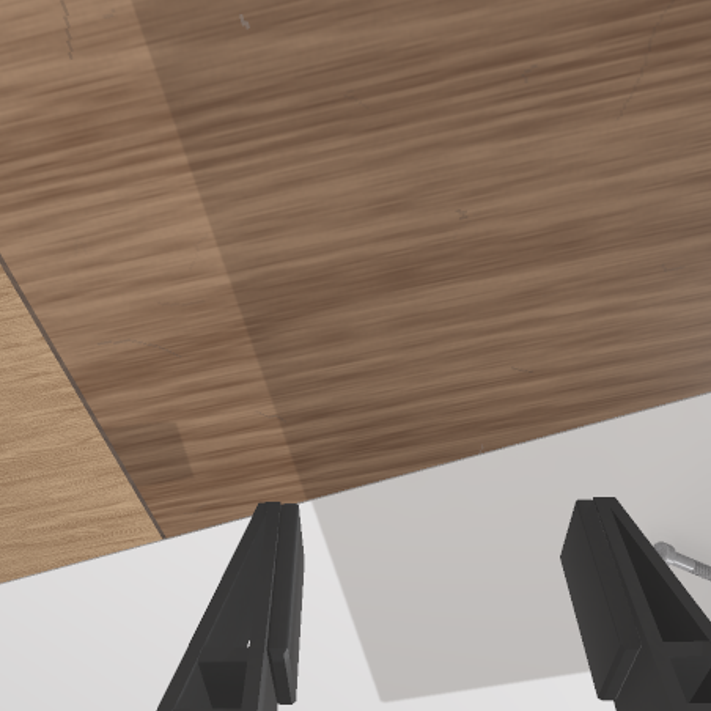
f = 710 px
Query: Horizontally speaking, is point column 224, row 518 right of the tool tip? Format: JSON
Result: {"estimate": false}
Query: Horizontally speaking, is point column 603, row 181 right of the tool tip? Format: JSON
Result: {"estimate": true}
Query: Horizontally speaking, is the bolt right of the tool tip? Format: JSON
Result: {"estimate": true}
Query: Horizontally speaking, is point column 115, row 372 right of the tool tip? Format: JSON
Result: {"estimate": false}
